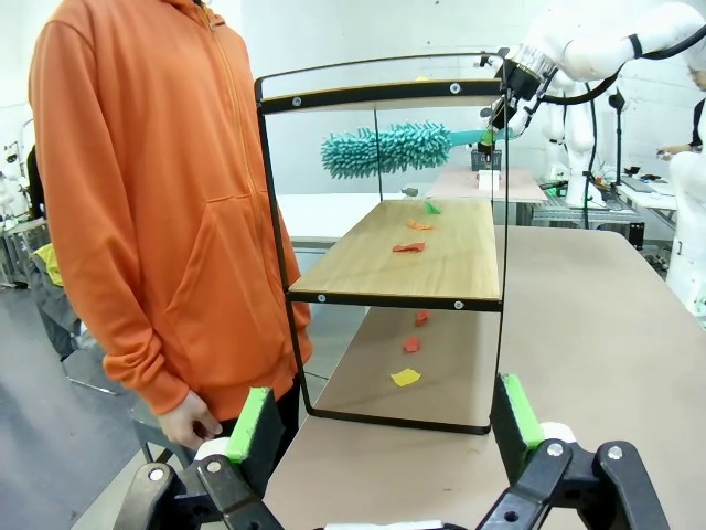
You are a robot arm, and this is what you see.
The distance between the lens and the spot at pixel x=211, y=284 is 49.6 centimetres.
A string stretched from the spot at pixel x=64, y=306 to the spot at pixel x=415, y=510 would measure 193.8 centimetres.
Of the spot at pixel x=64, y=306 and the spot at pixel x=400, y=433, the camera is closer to the spot at pixel x=400, y=433.
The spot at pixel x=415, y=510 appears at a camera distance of 31.3 centimetres.
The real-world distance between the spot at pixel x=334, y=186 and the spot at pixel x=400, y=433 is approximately 279.9 centimetres.
